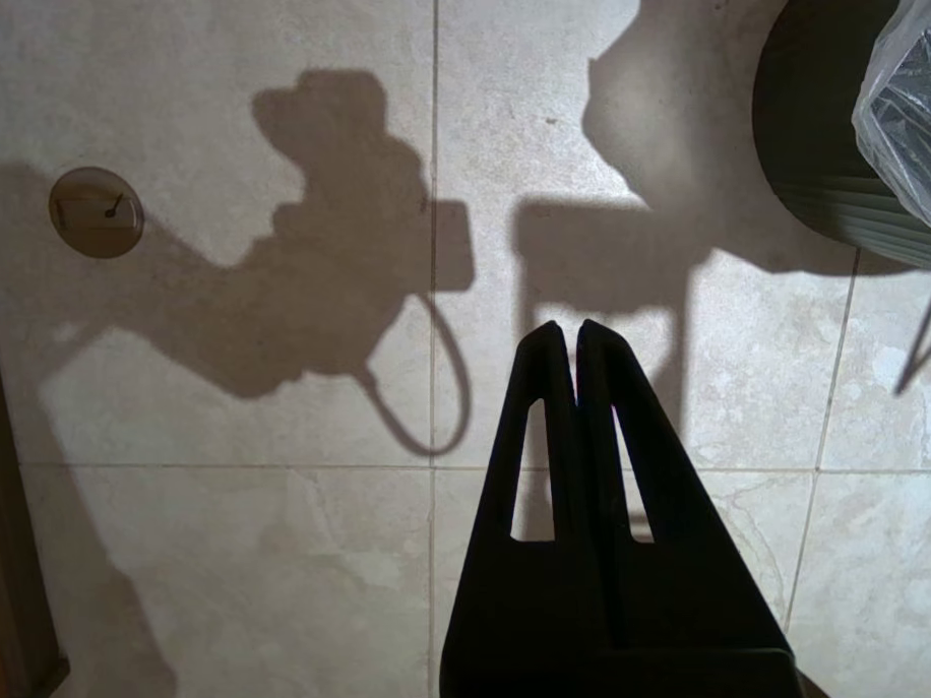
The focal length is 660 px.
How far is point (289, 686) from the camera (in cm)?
55.1
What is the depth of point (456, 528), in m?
0.52
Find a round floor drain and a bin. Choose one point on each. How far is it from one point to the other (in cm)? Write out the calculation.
Round floor drain: at (98, 210), depth ≈ 43.4 cm
Bin: at (806, 152), depth ≈ 37.5 cm
Difference across the image ≈ 44.3 cm
Depth difference = 43.4 − 37.5 = 5.9 cm
Total distance = √(difference across the image² + depth difference²) = √(44.3² + 5.9²) = 44.7 cm
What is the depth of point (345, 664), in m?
0.55
